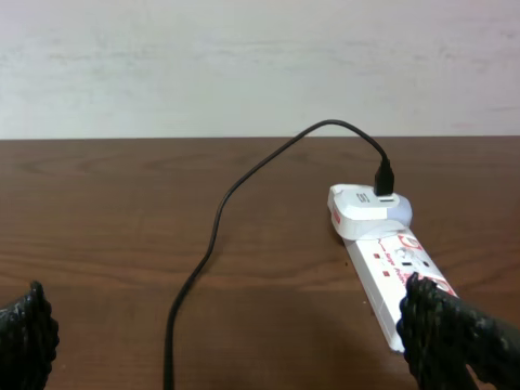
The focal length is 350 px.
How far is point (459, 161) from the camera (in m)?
0.51
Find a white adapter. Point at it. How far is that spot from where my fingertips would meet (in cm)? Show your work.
Where the fingertips would meet: at (219, 322), depth ≈ 9.5 cm
White adapter: at (371, 218), depth ≈ 32.1 cm
Forward = object depth − fingertip depth = 32.1 − 9.5 = 22.6 cm
Right of the fingertips ≈ 13.8 cm
Down from the fingertips ≈ -1.2 cm
Straight-line distance = √(forward² + right² + down²) = √(22.6² + 13.8² + (-1.2)²) = 26.5 cm
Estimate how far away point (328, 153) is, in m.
0.54
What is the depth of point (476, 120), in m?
0.58
